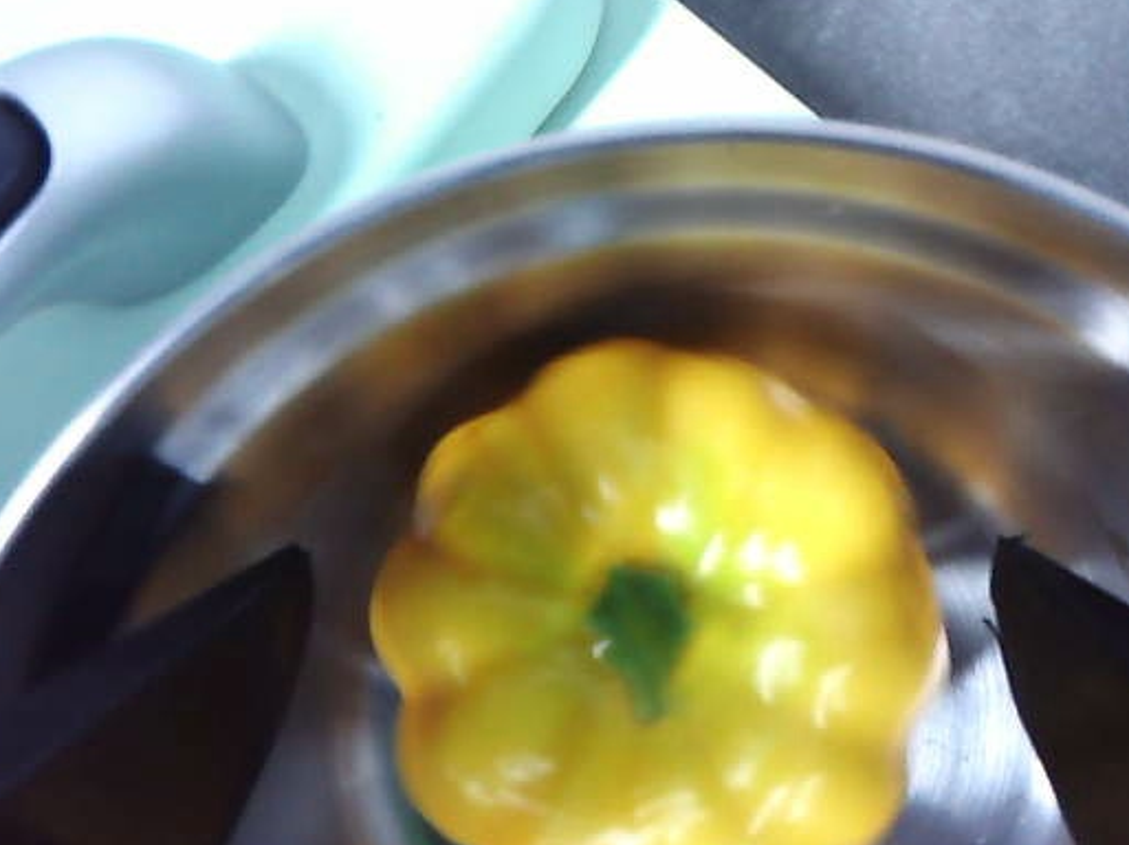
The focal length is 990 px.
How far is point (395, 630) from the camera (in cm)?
12.7
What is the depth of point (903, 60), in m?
0.236
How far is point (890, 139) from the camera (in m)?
0.091
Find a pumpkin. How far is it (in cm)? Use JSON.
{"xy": [656, 612], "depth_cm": 11.8}
